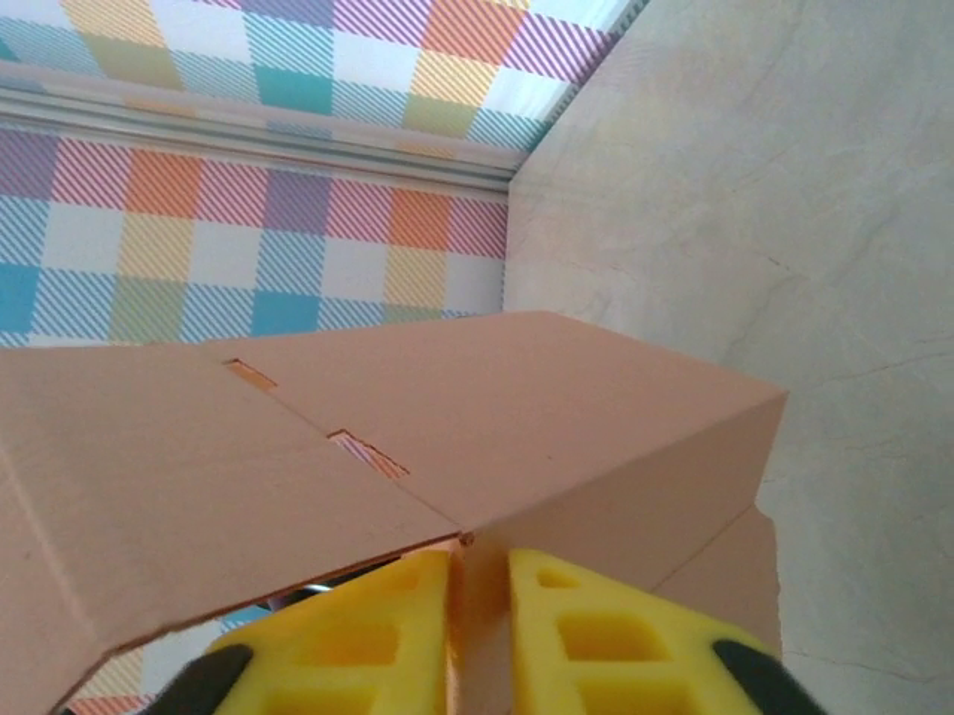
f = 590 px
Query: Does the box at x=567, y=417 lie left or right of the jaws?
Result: Right
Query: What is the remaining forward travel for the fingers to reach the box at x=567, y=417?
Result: 4.7 cm
